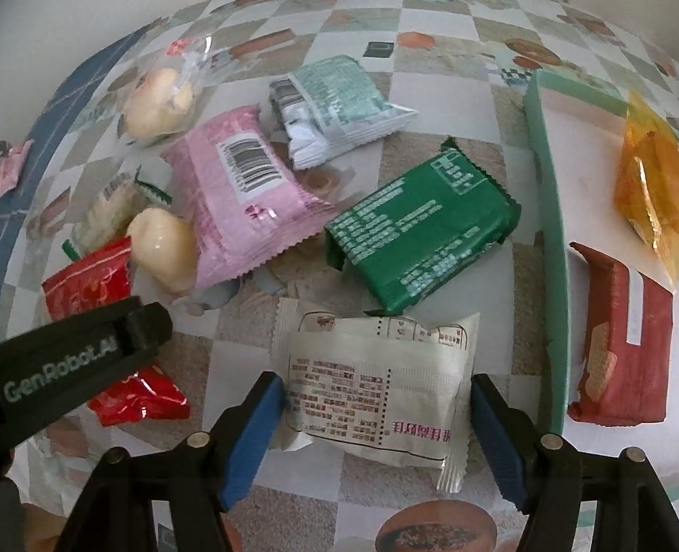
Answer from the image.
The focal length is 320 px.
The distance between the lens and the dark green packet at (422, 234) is 11 centimeters.
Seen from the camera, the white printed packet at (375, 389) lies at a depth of 10 centimeters.
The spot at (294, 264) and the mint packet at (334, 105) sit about 8 centimeters from each other.
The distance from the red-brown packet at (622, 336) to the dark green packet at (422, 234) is 9 centimeters.
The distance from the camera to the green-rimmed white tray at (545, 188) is 12 centimeters.
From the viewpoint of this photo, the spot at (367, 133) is 15 centimeters away.
